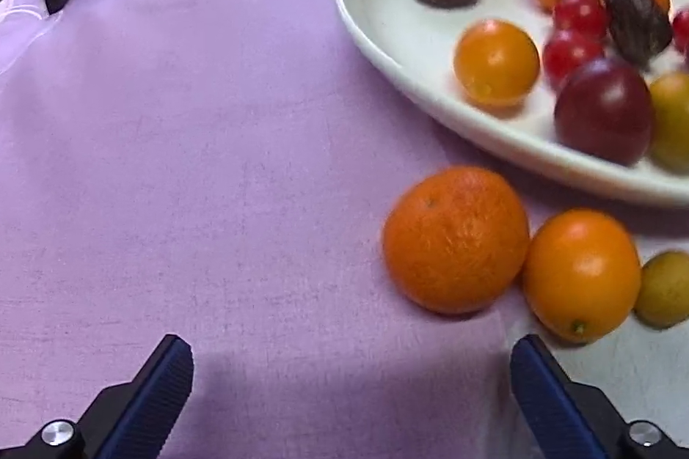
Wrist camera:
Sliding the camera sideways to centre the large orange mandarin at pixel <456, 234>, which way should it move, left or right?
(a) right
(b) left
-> a
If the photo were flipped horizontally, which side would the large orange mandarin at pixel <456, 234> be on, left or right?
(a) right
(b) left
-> b
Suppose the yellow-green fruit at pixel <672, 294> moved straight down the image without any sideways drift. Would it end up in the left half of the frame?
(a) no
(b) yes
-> a
